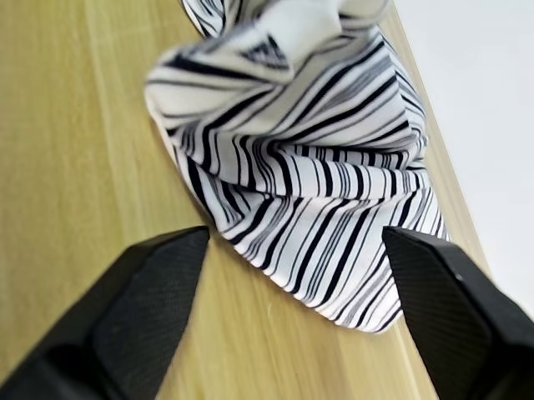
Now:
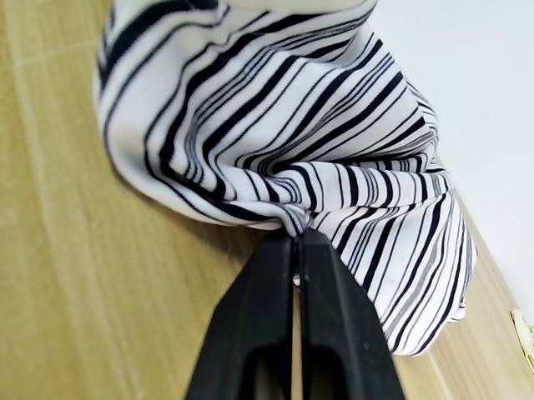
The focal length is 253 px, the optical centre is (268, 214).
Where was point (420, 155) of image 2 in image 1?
[402, 152]
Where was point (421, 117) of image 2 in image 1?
[406, 121]
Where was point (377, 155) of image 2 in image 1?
[364, 147]
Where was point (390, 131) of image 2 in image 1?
[377, 128]
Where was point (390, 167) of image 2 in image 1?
[373, 160]
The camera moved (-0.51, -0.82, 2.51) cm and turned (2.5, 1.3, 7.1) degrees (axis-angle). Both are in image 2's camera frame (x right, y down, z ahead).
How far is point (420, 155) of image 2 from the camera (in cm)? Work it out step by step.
Same point in image 1: (402, 152)
Lens distortion: small
Without the rotation = (402, 152) rotated by (-2.5, -1.3, -7.1) degrees = (386, 149)
Shift in x = 386 - 420 = -34 px
Pixels from centre = 386 - 268 = 118 px
Depth = (focal length * move right - pixels from centre * move ahead) / shift = (253 * (-0.51) - 118 * 2.51) / (-34) = (-129.03 - 296.18) / (-34) = -425.21 / (-34) = 12.5 cm
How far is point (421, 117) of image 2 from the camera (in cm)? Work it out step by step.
Same point in image 1: (406, 121)
Lens distortion: small
Without the rotation = (406, 121) rotated by (-2.5, -1.3, -7.1) degrees = (385, 119)
Shift in x = 385 - 421 = -36 px
Pixels from centre = 385 - 268 = 117 px
Depth = (focal length * move right - pixels from centre * move ahead) / shift = (253 * (-0.51) - 117 * 2.51) / (-36) = (-129.03 - 293.67) / (-36) = -422.7 / (-36) = 11.7 cm
